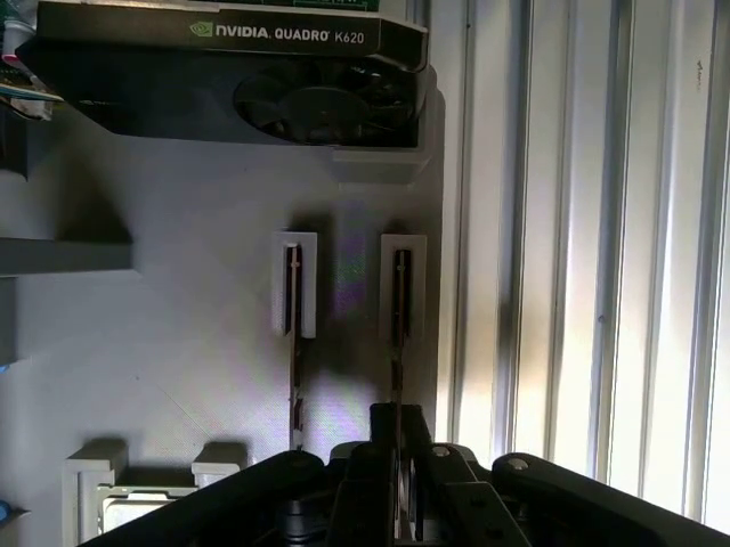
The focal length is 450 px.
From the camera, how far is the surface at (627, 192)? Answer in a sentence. I'd say 174 mm.
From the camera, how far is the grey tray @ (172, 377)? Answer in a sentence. I'd say 171 mm.
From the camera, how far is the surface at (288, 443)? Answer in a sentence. I'd say 173 mm.
